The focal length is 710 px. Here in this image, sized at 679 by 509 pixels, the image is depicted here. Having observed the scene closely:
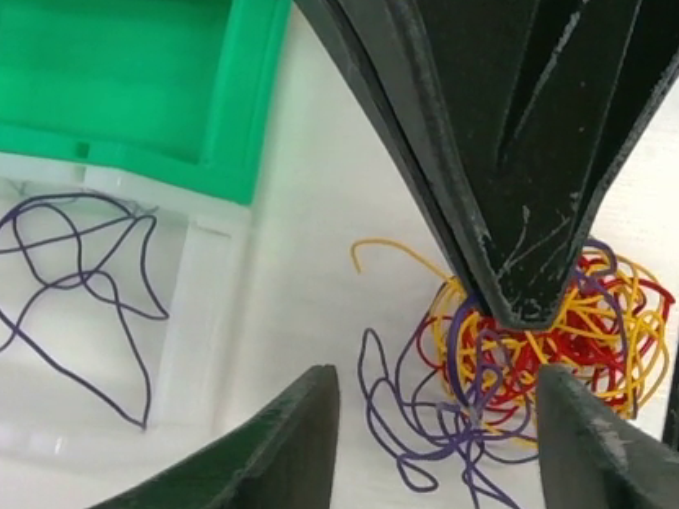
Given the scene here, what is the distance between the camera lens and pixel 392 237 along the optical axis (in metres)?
0.36

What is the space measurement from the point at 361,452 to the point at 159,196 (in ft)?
0.51

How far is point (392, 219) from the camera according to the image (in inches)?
14.25

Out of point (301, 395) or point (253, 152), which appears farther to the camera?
point (253, 152)

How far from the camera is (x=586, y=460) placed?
0.300ft

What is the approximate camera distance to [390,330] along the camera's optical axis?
1.162 ft

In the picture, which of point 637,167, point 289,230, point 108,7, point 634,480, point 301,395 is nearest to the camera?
point 634,480

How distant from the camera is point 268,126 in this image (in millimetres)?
384

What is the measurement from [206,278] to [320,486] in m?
0.23

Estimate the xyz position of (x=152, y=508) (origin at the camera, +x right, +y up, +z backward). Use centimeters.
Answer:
(-2.0, -2.8, -8.0)

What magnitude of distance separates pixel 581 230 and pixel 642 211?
235mm

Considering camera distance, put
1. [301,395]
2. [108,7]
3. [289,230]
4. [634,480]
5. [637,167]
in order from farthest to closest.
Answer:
[108,7], [289,230], [637,167], [301,395], [634,480]

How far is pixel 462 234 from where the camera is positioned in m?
0.12

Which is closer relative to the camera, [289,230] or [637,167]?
[637,167]

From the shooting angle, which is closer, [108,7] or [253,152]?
[253,152]

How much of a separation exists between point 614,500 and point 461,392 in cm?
24.6

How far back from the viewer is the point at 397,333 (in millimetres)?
353

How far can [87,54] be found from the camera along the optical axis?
41.1 cm

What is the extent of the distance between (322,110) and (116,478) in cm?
21.8

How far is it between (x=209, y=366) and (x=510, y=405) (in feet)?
0.48

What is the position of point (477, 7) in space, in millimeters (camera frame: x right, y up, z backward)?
(20, 36, -101)

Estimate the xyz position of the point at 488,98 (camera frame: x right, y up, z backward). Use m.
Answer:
(0.023, 0.024, -0.108)

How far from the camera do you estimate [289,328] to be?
36.6cm
